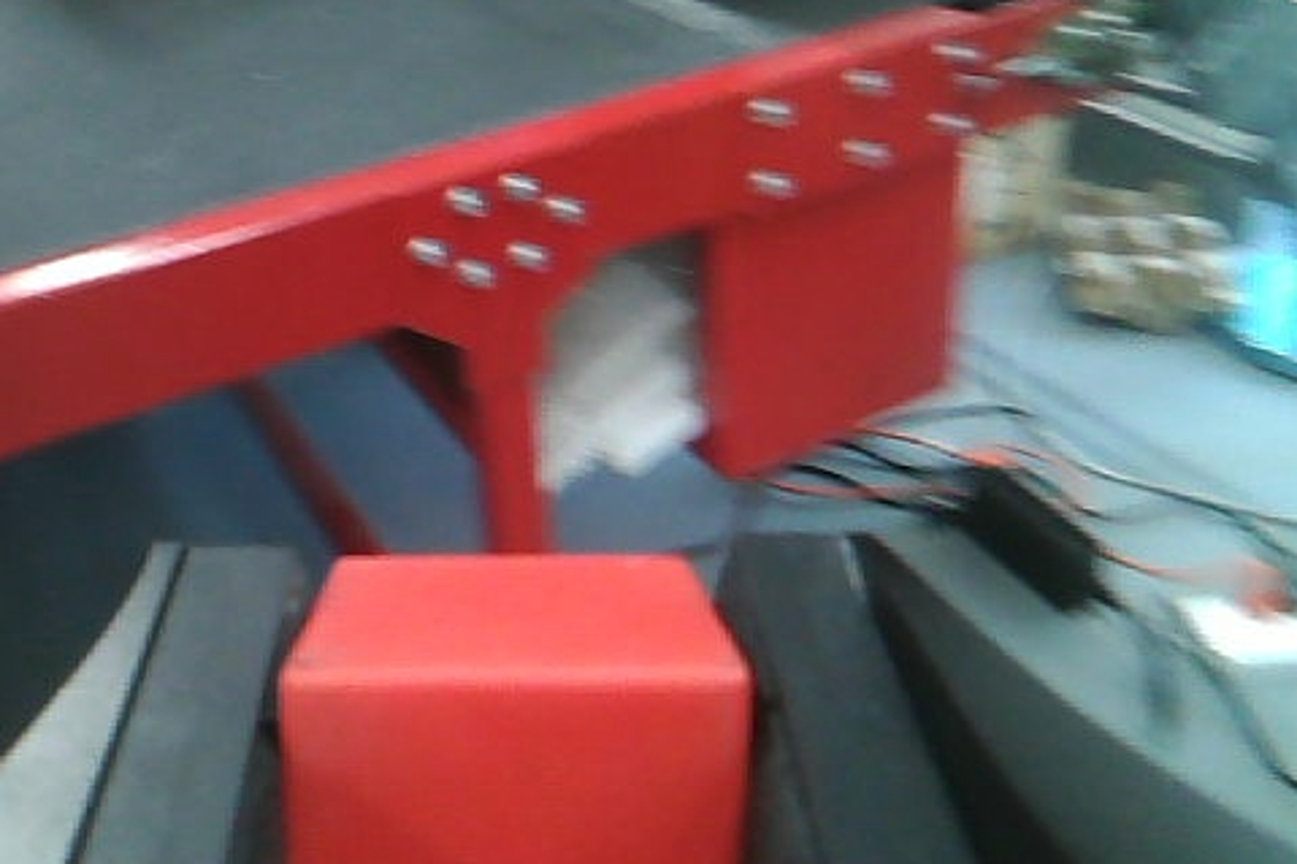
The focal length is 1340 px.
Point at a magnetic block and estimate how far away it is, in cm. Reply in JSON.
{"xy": [513, 757], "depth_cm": 9.5}
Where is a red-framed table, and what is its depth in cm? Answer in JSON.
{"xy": [177, 296], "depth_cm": 78.8}
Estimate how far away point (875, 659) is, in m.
0.10
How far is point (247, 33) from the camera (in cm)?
111.8
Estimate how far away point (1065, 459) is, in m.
1.75
